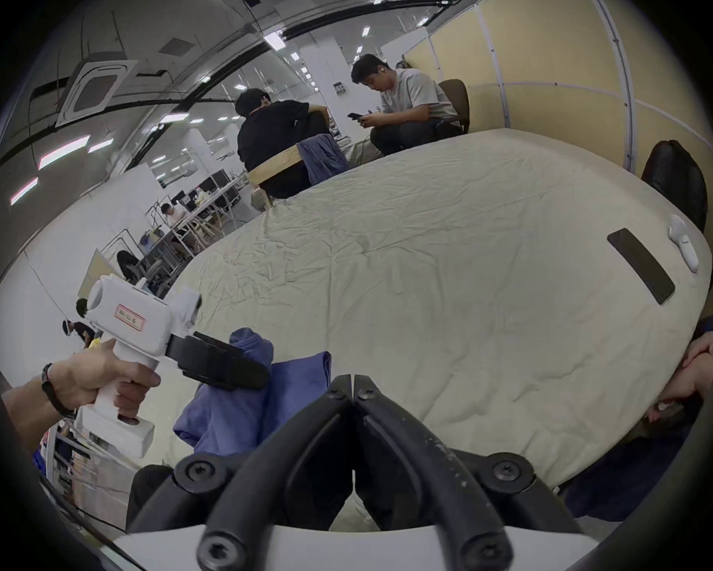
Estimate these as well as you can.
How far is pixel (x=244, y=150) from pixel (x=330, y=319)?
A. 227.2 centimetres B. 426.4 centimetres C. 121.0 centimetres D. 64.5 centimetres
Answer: C. 121.0 centimetres
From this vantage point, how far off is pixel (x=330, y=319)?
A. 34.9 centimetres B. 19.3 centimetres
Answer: A. 34.9 centimetres
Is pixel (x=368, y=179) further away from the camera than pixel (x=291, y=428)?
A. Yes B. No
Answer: A. Yes
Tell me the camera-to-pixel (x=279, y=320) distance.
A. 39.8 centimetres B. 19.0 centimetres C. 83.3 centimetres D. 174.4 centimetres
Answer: A. 39.8 centimetres
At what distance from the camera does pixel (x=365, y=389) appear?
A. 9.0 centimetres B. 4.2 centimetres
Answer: A. 9.0 centimetres
